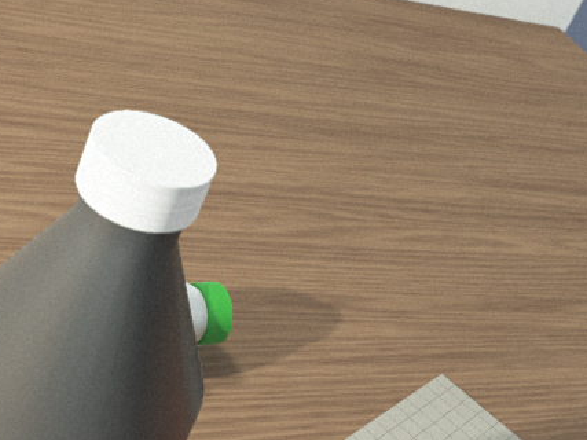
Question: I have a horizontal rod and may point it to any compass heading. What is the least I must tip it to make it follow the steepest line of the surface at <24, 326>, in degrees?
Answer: 64

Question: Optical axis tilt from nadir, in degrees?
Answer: 59

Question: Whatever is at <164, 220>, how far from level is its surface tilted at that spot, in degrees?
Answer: 90

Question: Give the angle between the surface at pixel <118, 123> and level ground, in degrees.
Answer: 0

